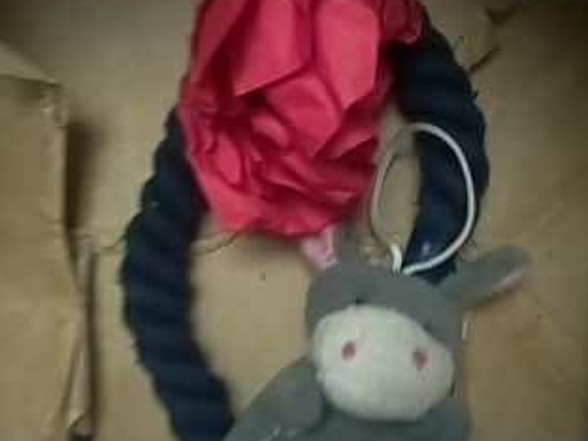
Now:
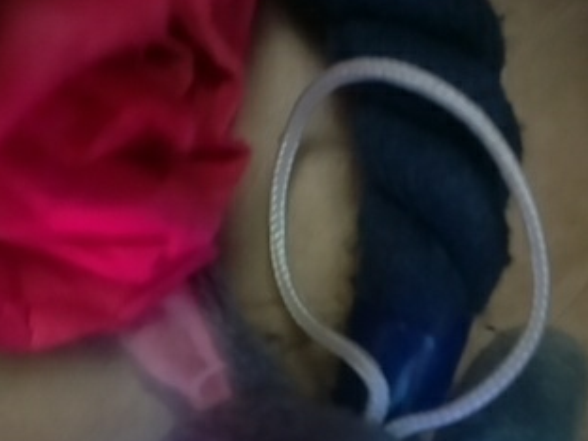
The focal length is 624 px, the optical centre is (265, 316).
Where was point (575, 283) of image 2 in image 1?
[540, 223]
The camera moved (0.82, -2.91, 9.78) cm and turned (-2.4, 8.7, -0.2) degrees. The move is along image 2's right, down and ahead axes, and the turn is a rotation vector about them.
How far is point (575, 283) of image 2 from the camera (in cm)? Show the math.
Same point in image 1: (540, 223)
Lens distortion: small
Without the rotation = (540, 223) rotated by (2.4, -8.7, 0.2) degrees = (435, 202)
Disparity in x = 435 - 575 = -140 px
Pixels from centre = 435 - 265 = 170 px
Depth = (focal length * move right - pixels from centre * move ahead) / disparity = (624 * 0.82 - 170 * 9.78) / (-140) = (511.68 - 1662.6) / (-140) = -1150.92 / (-140) = 8.2 cm
